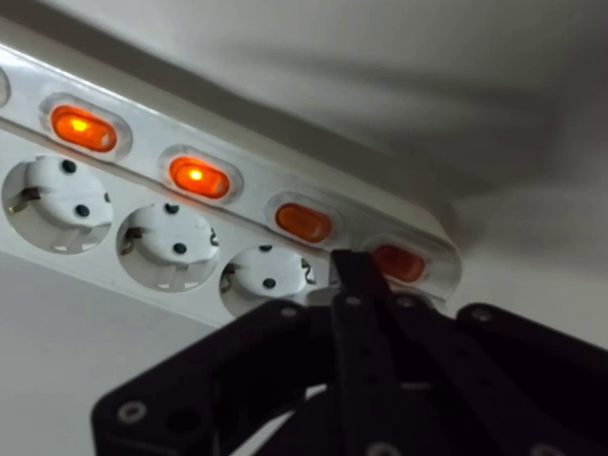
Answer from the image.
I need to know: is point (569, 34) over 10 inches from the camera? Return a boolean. False
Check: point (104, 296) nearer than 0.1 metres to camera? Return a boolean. False
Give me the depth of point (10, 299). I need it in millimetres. 225
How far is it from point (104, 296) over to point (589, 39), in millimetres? 239
